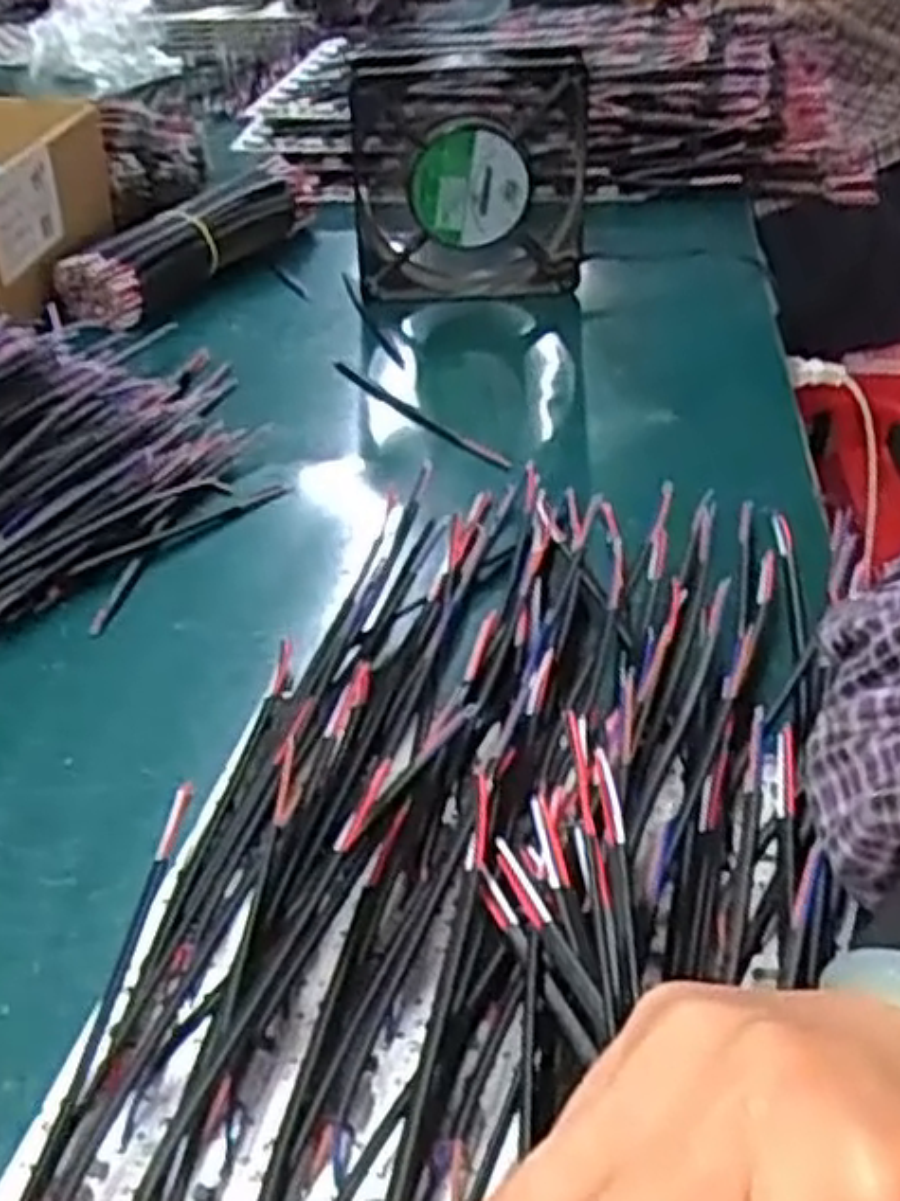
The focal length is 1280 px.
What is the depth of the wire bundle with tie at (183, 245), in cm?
72.3
